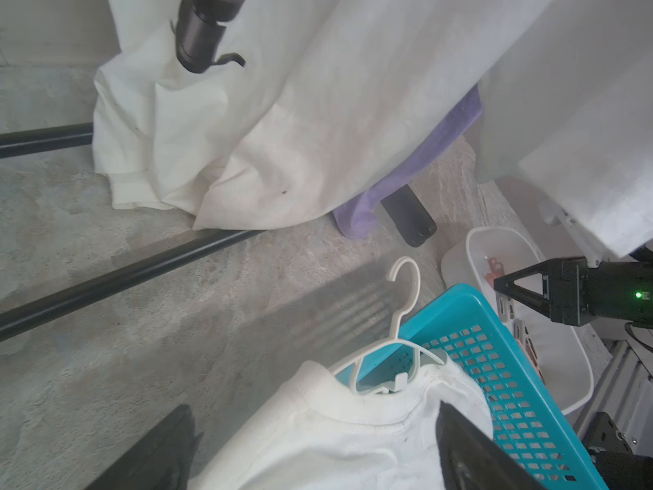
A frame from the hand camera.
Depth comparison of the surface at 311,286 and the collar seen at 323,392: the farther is the surface at 311,286.
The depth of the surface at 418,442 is 23.3 cm.
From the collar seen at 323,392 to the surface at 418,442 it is 12.4 cm.
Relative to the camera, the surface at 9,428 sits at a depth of 18.6 cm.
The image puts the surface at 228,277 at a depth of 29.7 cm.
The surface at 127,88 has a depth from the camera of 24.1 cm.
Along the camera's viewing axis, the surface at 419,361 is 24.1 cm out.
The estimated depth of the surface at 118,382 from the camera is 22.2 cm.
